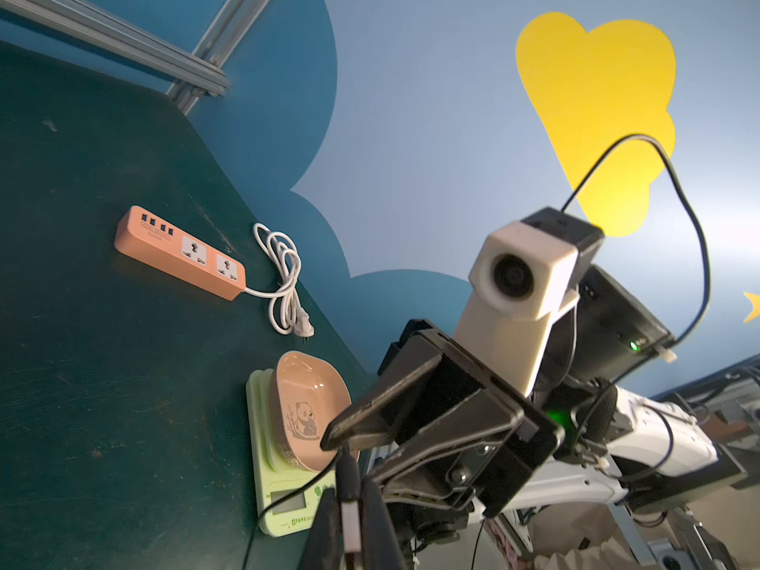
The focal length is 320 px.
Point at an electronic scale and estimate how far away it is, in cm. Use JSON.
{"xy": [280, 478], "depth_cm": 35.9}
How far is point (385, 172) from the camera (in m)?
0.582
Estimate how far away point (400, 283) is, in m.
0.644
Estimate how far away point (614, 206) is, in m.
0.505
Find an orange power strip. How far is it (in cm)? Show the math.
Position in the image: (150, 238)
Edge pixels: (172, 275), (191, 236)
Span in the image = sqrt((191 - 172)^2 + (275 - 236)^2) = 43 px
Actual span: about 5.2 cm
Distance from the camera = focal length * actual span / span in the image = 320 * 5.2 / 43 = 38.7 cm
